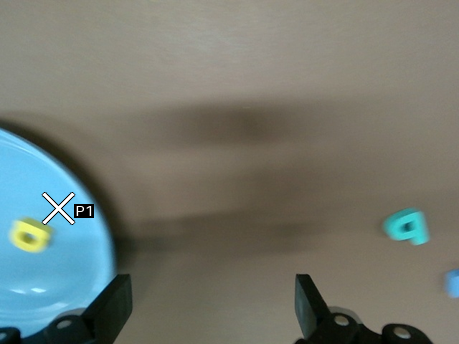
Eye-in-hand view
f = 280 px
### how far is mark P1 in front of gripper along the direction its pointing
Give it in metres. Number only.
0.049

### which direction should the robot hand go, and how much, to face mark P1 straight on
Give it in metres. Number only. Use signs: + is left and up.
0.122, 0.033

